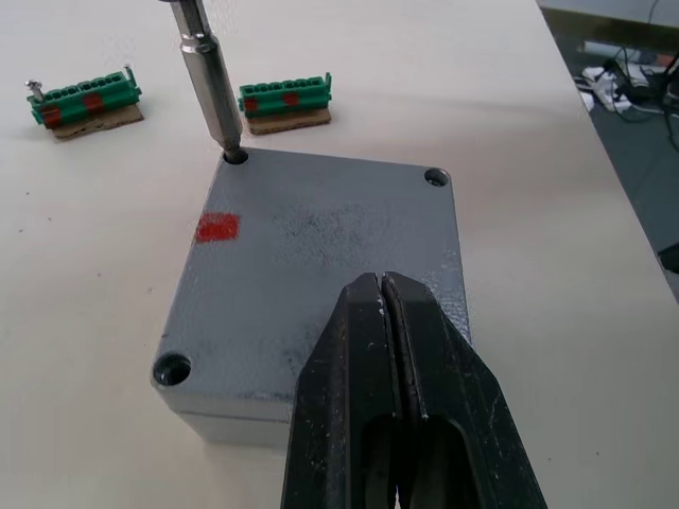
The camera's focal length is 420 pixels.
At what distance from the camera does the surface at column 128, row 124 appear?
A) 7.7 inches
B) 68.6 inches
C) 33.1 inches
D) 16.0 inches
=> A) 7.7 inches
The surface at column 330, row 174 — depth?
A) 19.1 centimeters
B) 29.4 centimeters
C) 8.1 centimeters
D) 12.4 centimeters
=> D) 12.4 centimeters
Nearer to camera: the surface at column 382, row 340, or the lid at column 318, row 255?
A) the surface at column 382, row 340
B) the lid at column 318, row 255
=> A) the surface at column 382, row 340
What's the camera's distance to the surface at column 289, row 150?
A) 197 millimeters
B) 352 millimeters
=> A) 197 millimeters
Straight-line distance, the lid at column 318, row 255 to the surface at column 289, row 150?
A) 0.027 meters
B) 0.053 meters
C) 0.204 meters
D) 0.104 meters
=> D) 0.104 meters
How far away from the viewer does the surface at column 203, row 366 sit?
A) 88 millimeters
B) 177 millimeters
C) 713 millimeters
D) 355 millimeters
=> A) 88 millimeters
